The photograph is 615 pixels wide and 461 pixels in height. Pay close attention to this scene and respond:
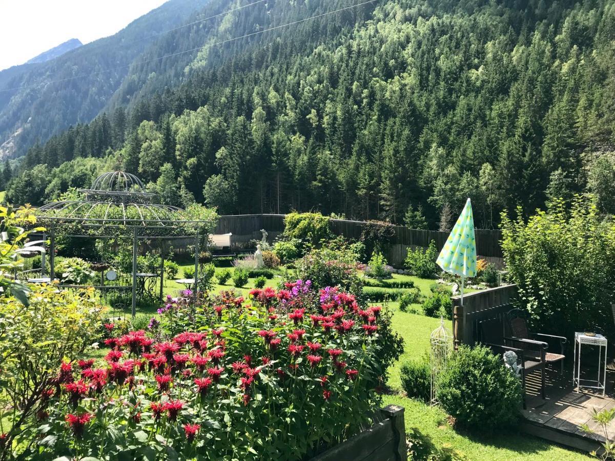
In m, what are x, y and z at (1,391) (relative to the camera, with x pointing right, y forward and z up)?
(-1.73, 2.44, -0.91)

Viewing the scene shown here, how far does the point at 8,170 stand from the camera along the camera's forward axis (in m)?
72.5

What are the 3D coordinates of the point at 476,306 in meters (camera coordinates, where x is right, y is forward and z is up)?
(2.45, 6.26, -1.09)

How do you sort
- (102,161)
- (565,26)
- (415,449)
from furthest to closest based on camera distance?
(102,161) → (565,26) → (415,449)

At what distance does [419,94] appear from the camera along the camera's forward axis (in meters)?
60.1

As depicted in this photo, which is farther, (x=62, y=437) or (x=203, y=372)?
(x=203, y=372)

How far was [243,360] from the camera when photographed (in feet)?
9.46

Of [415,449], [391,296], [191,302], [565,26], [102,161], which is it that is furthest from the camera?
[102,161]

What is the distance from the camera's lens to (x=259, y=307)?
3.94 metres

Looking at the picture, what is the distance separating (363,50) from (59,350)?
82098 mm

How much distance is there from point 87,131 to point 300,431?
88938mm

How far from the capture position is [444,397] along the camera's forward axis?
16.5ft

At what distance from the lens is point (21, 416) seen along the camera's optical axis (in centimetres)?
242

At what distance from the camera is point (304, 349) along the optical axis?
3.04 meters

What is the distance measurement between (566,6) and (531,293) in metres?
82.3

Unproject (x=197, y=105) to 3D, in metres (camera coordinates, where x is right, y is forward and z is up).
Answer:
(-19.75, 77.25, 22.31)

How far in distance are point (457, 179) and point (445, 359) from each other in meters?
34.2

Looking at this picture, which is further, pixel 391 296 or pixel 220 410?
pixel 391 296

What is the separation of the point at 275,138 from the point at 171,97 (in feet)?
129

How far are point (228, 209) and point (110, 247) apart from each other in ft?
106

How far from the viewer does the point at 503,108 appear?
1750 inches

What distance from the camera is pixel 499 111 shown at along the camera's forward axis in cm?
4478

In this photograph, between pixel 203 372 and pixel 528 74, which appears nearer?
pixel 203 372
